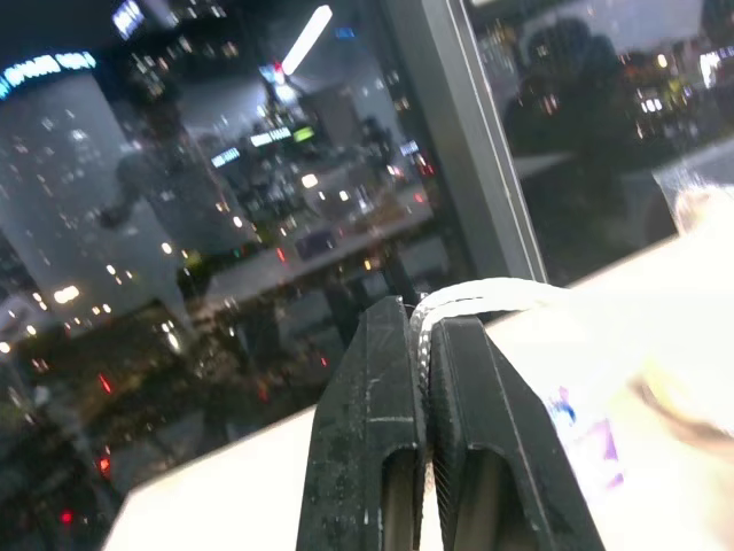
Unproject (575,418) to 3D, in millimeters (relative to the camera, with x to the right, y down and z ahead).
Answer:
(130, 89, 281)

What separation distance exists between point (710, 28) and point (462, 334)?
127.4 centimetres

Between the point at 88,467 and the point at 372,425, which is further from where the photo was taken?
the point at 88,467

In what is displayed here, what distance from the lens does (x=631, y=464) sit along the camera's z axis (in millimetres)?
307

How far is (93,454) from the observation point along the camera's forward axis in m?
0.868

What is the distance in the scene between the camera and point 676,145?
39.70 inches

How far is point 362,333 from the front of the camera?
0.079 metres

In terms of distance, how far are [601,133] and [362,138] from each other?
51.1 centimetres

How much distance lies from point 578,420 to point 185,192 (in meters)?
0.793

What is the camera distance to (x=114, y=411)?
868 mm

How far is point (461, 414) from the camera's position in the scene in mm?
63

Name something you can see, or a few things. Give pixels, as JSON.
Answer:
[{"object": "white cord", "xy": [476, 297]}]

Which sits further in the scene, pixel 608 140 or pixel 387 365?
pixel 608 140

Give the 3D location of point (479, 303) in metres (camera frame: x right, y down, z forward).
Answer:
(0.022, 0.005, 0.090)

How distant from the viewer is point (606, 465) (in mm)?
278

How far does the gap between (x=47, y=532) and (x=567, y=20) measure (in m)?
1.412

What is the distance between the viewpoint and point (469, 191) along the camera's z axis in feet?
2.972

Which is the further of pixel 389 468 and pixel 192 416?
pixel 192 416
